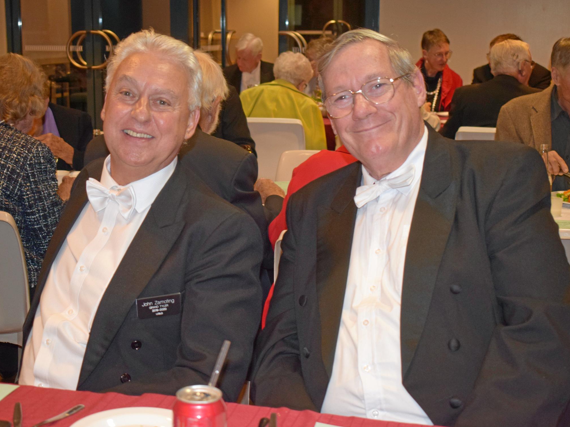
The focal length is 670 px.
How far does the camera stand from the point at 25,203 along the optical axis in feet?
8.97

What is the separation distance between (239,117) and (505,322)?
10.5 ft

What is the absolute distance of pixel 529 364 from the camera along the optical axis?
1461mm

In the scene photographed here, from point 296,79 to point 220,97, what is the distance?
8.36 feet

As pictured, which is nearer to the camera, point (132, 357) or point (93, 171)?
point (132, 357)

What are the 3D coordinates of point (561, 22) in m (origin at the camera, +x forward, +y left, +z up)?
(8.55, -3.52, 2.44)

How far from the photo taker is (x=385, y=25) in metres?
8.95

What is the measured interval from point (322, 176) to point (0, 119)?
1.74 meters

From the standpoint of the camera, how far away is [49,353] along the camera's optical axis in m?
1.72

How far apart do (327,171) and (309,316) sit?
955 mm

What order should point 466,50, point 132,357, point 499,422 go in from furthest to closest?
1. point 466,50
2. point 132,357
3. point 499,422

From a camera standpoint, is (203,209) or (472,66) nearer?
(203,209)

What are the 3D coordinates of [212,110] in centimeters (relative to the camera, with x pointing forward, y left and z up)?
(331, 36, 51)

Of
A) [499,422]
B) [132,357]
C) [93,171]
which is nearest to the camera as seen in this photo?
[499,422]

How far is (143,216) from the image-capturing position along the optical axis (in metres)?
1.80

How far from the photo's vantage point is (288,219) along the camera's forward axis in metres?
1.84

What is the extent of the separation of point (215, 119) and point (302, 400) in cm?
207

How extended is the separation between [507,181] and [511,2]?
787 centimetres

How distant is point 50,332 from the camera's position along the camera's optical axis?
173 centimetres

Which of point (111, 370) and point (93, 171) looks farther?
point (93, 171)

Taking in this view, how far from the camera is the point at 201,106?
6.56 feet

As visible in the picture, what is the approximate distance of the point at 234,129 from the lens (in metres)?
4.51

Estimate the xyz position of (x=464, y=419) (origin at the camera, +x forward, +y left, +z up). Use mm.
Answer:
(1448, -388, -444)
